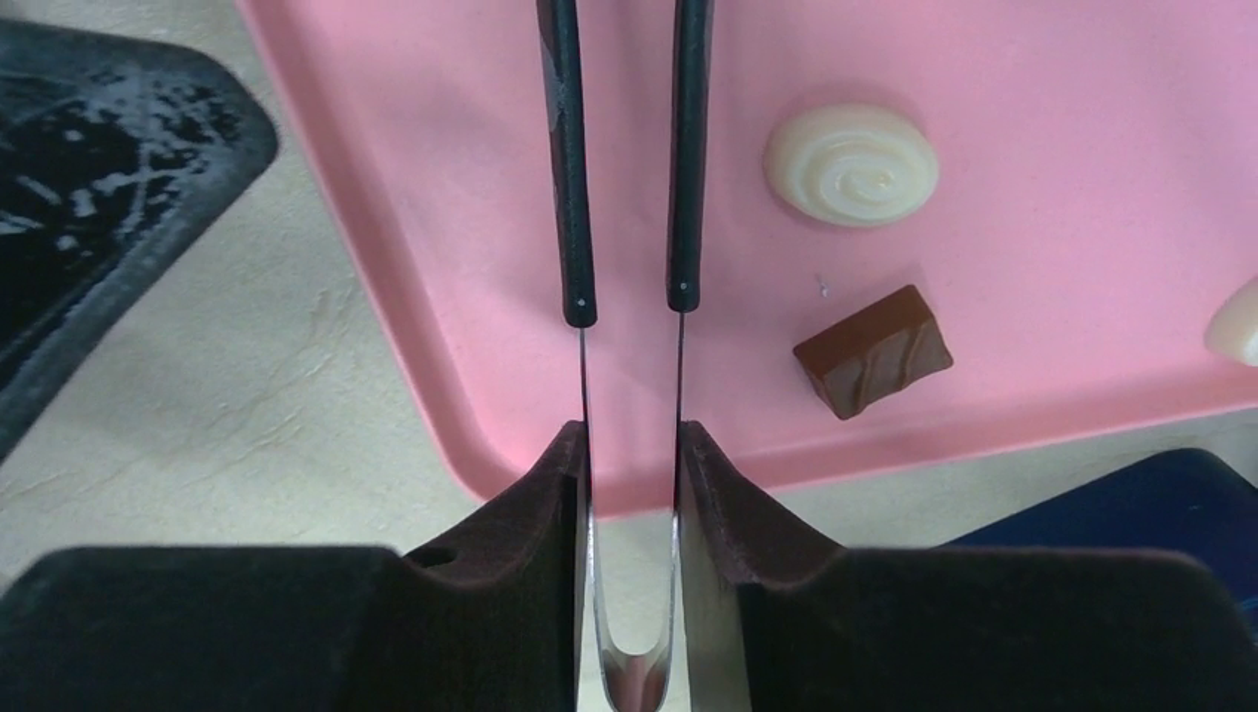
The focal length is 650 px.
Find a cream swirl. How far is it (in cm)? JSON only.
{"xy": [849, 156], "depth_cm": 13.6}
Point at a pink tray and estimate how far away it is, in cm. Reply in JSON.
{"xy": [1076, 251], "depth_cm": 16.7}
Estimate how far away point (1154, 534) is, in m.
0.199
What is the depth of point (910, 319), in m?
0.162
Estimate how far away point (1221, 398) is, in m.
0.187
